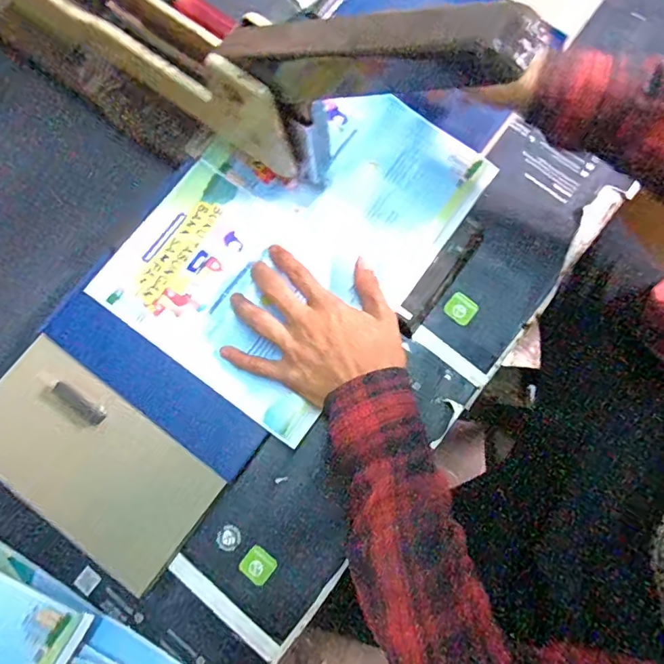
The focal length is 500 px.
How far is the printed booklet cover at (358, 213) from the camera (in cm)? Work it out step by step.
Endpoints: (392, 95), (185, 370)
Actual span ≈ 30.4 cm
Span in pixels = √((392 − 185)² + (370 − 95)²) = 344 px
Distance from the camera = focal length × actual span ÷ span in pixels = 500 × 30.4 ÷ 344 = 44.2 cm
